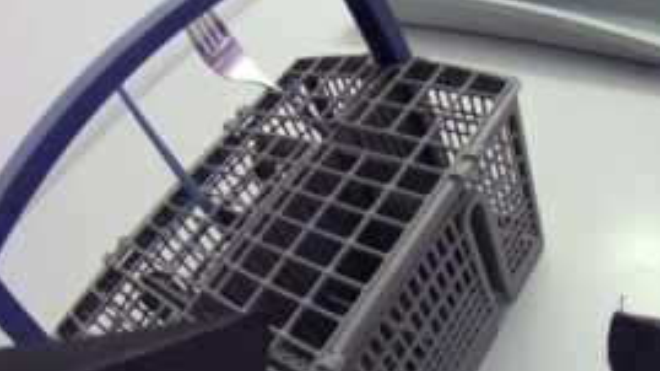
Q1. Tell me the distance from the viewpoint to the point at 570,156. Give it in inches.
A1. 13.9

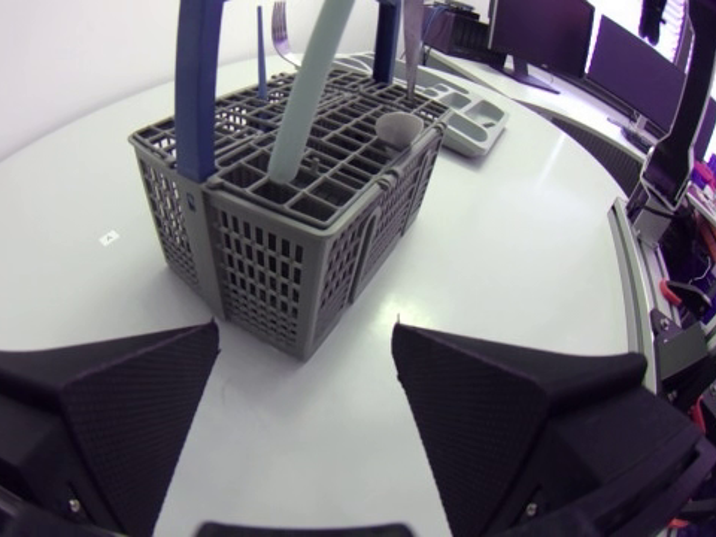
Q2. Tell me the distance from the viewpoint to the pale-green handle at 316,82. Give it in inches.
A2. 4.9

